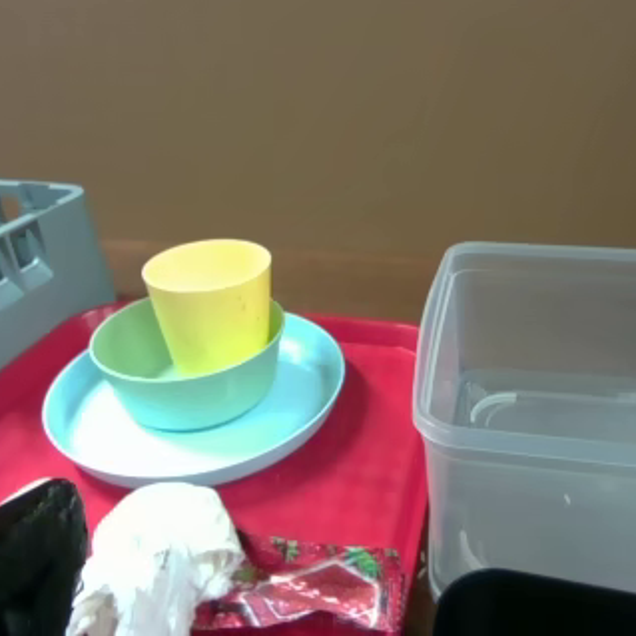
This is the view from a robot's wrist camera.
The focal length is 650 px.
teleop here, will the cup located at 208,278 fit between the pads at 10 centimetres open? Yes.
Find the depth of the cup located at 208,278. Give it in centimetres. 39.3 centimetres.
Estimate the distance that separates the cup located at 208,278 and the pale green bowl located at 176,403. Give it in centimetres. 7.7 centimetres.
